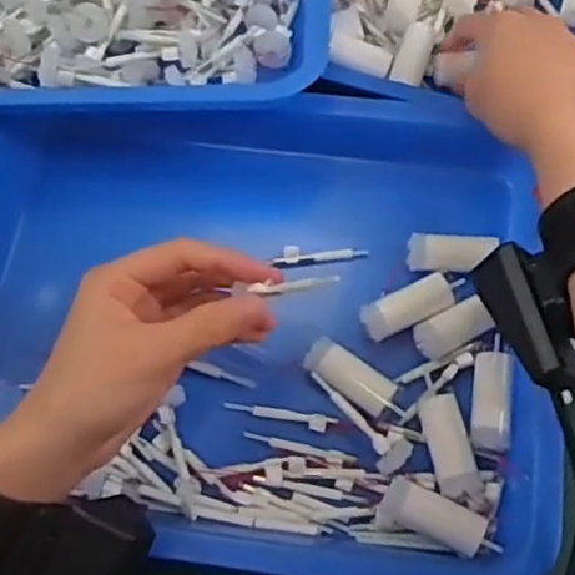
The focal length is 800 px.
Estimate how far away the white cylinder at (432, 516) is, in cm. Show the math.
Opposite edges: (383, 497), (481, 544)
Actual span ≈ 5.3 cm
Apparent span = √((481 - 383)² + (544 - 497)²) = 109 px
Depth = focal length · actual span / apparent span = 800 · 5.3 / 109 = 38.9 cm
